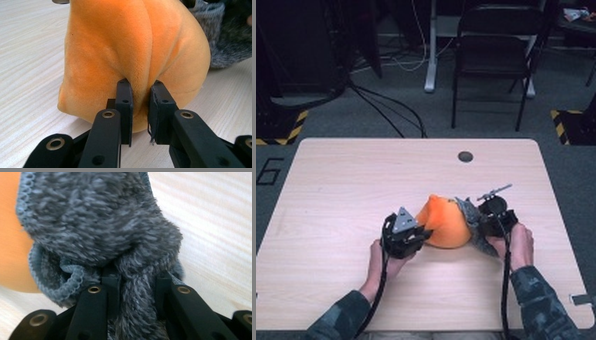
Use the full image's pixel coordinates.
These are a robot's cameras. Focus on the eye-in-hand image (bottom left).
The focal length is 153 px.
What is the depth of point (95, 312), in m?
0.06
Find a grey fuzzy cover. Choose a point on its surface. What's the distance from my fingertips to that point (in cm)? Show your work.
Where the fingertips would meet: at (129, 264), depth ≈ 11.2 cm
Grey fuzzy cover: at (102, 221), depth ≈ 7.3 cm
Forward = object depth - fingertip depth = 7.3 - 11.2 = -3.9 cm
Right of the fingertips ≈ -1.6 cm
Down from the fingertips ≈ -2.3 cm
Total distance = sqrt(forward^2 + right^2 + down^2) = sqrt((-3.9)^2 + (-1.6)^2 + (-2.3)^2) = 4.8 cm
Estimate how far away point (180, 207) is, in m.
0.16
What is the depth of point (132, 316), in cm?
7.7
